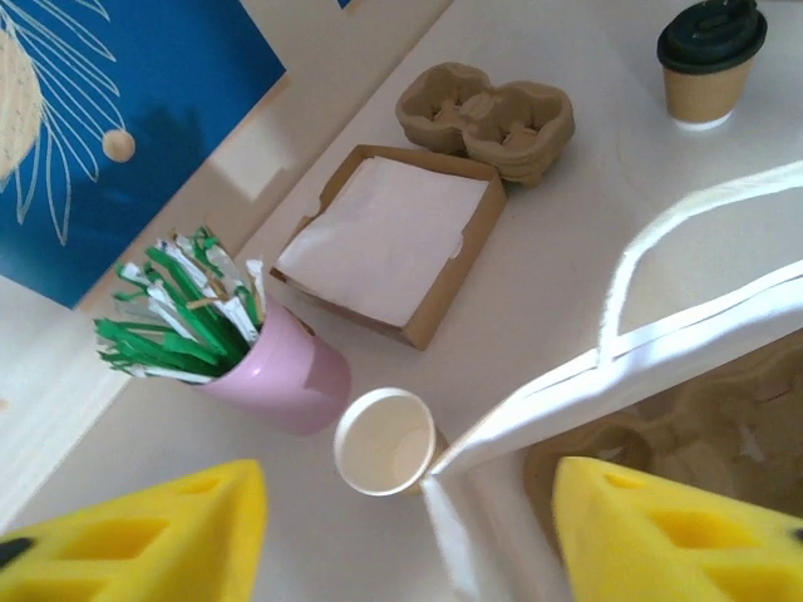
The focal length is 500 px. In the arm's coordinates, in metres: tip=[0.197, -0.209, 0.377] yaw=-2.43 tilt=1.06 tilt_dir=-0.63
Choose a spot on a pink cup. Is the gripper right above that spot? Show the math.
Pink cup: pixel (291, 379)
Going straight down, the gripper lands at: (588, 581)
Offset right in the image ≈ -0.224 m
Offset up in the image ≈ 0.166 m
Image right, in the arm's axes = (cos(yaw), sin(yaw)) = (cos(-2.43), sin(-2.43)) = (-0.757, -0.653)
Image up, in the arm's axes = (-sin(yaw), cos(yaw)) = (0.653, -0.757)
Move = offset right · image right + offset up · image up = -0.224 · (-0.757, -0.653) + 0.166 · (0.653, -0.757) = (0.278, 0.021) m
Target = tip + move = (0.197, -0.209) + (0.278, 0.021) = (0.475, -0.188) m
Length of the move = √(0.278² + 0.021²) = 0.279 m
Lined up (within 0.02 m)? 0.279 ≥ 0.02, so no
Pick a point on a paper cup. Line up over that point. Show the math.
Paper cup: pixel (389, 442)
Going straight down, the gripper lands at: (588, 581)
Offset right in the image ≈ -0.160 m
Offset up in the image ≈ 0.121 m
Image right, in the arm's axes = (cos(yaw), sin(yaw)) = (cos(-2.43), sin(-2.43)) = (-0.757, -0.653)
Image up, in the arm's axes = (-sin(yaw), cos(yaw)) = (0.653, -0.757)
Move = offset right · image right + offset up · image up = -0.160 · (-0.757, -0.653) + 0.121 · (0.653, -0.757) = (0.200, 0.013) m
Target = tip + move = (0.197, -0.209) + (0.200, 0.013) = (0.397, -0.196) m
Length of the move = √(0.200² + 0.013²) = 0.200 m
Lined up to begin with (within 0.02 m)? 0.200 ≥ 0.02, so no
